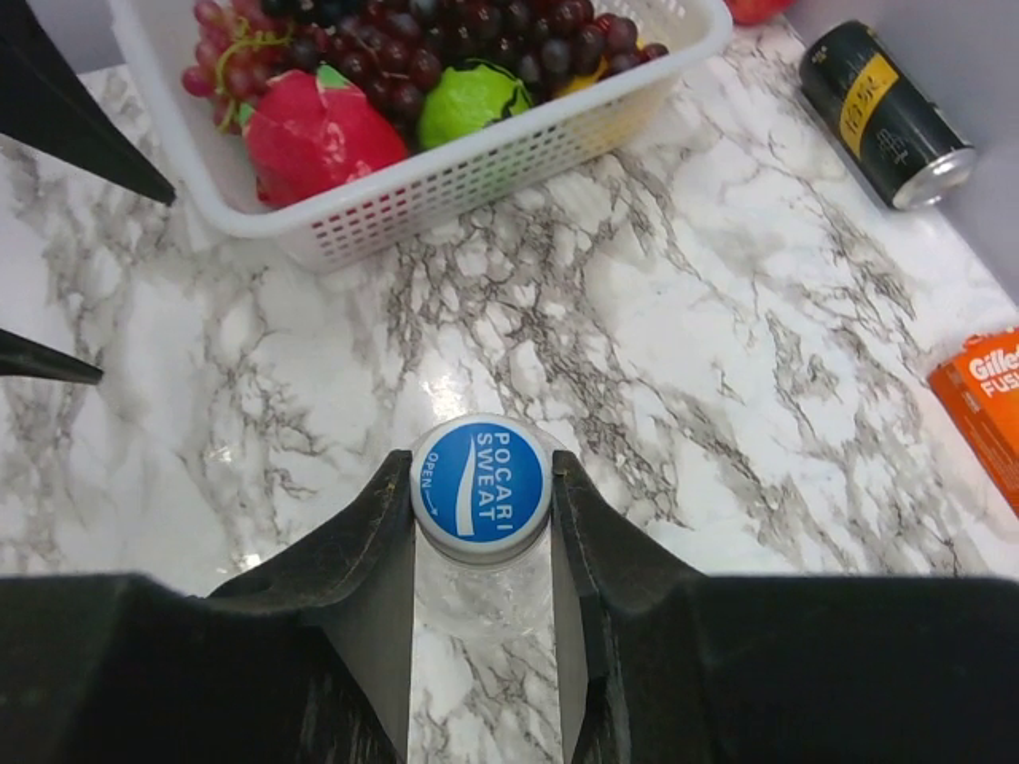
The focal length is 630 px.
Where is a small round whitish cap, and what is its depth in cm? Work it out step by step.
Pixel: (480, 470)
Endpoints: (480, 416), (480, 562)
Apparent size = 562 − 416 = 146 px
Real size ≈ 2.9 cm
Depth = focal length × real size ÷ apparent size = 630 × 2.9 ÷ 146 = 12.5 cm
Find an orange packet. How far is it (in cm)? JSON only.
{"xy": [975, 382], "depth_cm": 38.1}
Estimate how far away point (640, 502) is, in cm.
37.4
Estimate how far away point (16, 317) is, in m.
0.42
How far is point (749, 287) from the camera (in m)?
0.43
